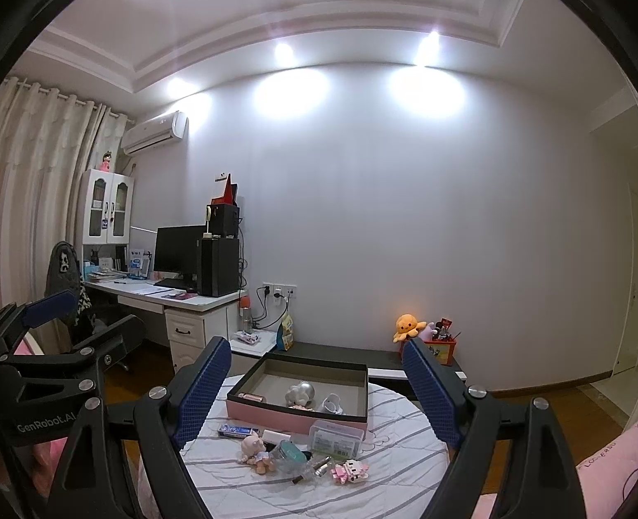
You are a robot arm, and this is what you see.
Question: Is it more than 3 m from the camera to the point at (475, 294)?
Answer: No.

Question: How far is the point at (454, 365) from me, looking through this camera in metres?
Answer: 1.26 m.

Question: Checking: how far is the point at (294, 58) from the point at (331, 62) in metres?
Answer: 0.30 m.

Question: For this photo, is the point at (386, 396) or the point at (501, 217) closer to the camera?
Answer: The point at (386, 396).

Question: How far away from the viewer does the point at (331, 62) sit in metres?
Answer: 1.57 m.

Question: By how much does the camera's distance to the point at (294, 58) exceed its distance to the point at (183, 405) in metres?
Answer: 1.45 m.

